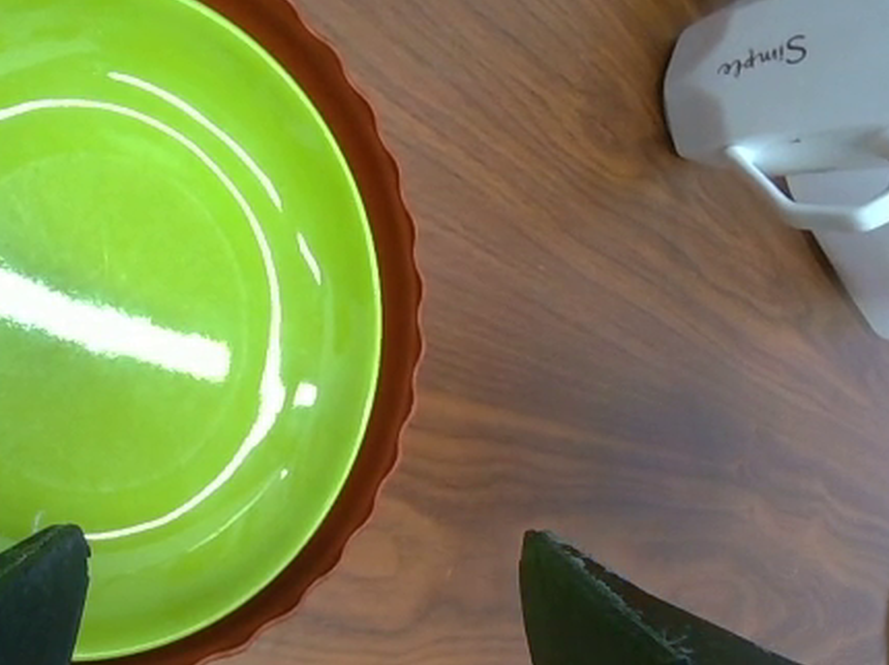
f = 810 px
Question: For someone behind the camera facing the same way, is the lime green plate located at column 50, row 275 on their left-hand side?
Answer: Yes.

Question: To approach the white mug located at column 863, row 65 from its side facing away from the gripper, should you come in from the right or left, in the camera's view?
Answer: Right.

